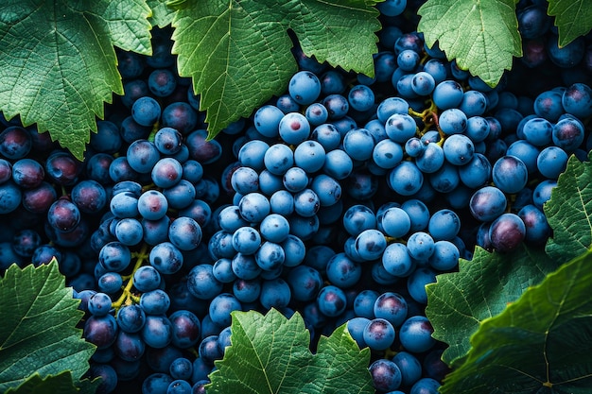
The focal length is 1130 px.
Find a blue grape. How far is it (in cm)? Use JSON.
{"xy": [507, 232], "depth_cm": 45.0}
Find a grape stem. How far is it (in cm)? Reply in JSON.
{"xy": [128, 288], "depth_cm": 47.0}
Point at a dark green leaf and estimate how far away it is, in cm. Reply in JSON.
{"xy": [480, 294], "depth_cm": 45.9}
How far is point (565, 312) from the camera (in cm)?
41.1
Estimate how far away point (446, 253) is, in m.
0.457
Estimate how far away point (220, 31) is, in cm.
48.3
